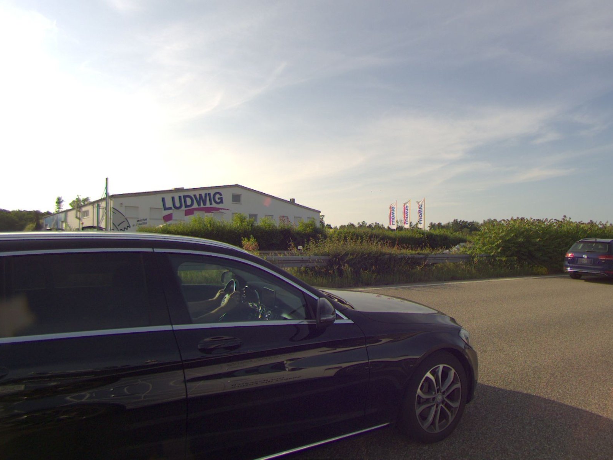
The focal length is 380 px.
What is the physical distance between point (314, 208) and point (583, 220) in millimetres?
44304

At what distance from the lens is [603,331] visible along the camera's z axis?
5.72m

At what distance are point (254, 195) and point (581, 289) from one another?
46.5 meters

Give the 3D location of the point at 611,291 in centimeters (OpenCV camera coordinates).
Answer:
(813, 158, 965)

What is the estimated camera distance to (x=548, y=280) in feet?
38.6

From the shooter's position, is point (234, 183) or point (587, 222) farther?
point (234, 183)

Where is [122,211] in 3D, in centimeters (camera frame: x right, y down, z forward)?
(-2041, -198, 4292)

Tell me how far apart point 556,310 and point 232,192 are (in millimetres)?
50805

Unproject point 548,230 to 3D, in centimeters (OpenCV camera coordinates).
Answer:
(1121, 2, 1695)

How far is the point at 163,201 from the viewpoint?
45618mm

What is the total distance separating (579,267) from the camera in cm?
1080

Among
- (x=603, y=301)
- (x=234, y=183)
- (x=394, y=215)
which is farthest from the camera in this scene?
(x=394, y=215)

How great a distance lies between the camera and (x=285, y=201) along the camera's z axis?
57.2m

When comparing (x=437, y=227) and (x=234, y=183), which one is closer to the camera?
(x=437, y=227)

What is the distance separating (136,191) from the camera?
43.9 meters

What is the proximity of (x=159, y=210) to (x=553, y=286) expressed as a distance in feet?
140

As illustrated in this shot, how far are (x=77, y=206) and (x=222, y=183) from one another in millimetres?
22664

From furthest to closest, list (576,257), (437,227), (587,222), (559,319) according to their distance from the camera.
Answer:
(437,227)
(587,222)
(576,257)
(559,319)

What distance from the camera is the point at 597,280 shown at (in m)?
12.1

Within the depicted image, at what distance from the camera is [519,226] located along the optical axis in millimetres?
15263

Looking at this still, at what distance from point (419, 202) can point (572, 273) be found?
40627 millimetres

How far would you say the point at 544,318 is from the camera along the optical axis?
6.53 metres

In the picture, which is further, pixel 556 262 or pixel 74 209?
pixel 74 209
